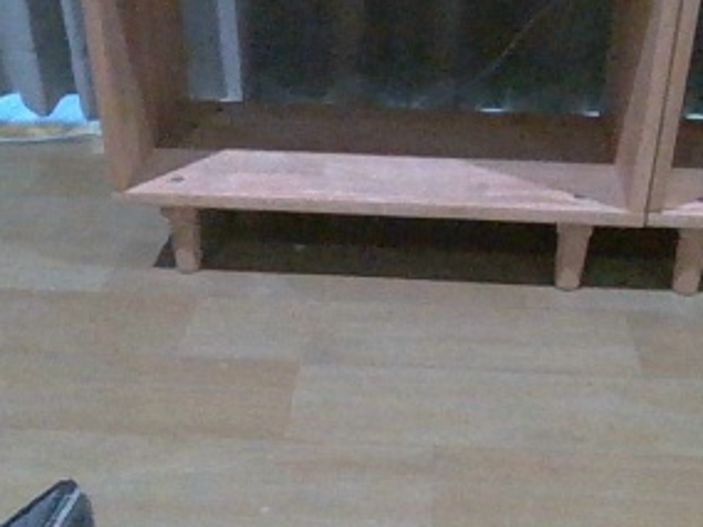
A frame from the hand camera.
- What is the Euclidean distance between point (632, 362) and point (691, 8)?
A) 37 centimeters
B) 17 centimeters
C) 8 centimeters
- A
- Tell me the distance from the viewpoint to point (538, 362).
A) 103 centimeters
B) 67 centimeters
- A
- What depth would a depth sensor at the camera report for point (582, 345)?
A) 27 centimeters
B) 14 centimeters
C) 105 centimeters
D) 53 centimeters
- C
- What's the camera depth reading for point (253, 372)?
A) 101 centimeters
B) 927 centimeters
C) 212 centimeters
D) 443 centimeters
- A
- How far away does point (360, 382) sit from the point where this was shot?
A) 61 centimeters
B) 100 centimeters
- B
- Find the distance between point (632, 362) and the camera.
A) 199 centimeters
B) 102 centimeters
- B
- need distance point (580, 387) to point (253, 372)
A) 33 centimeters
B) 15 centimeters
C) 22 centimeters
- A
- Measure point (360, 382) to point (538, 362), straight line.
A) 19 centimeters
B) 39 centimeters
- A
